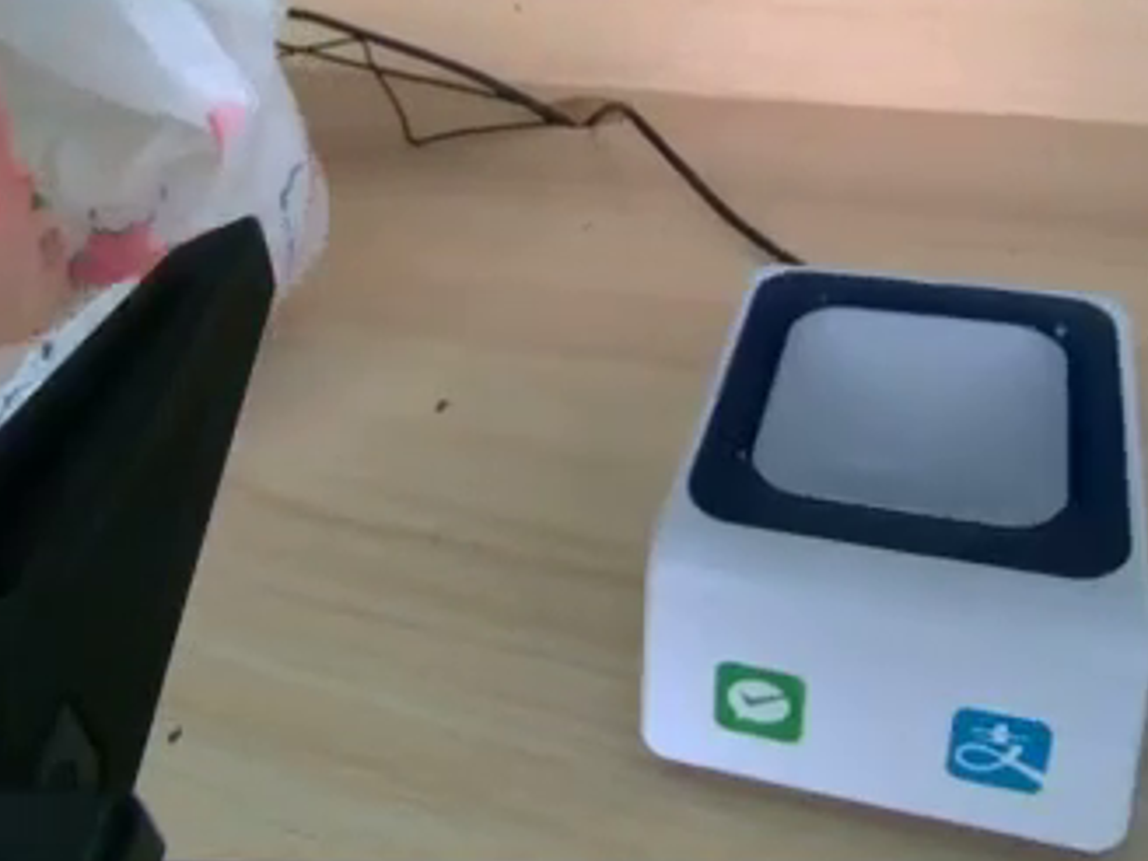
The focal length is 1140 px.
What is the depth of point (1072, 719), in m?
0.201
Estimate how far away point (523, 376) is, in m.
0.373
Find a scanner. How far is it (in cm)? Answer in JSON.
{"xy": [904, 558], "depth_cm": 21.0}
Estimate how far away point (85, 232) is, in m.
0.465
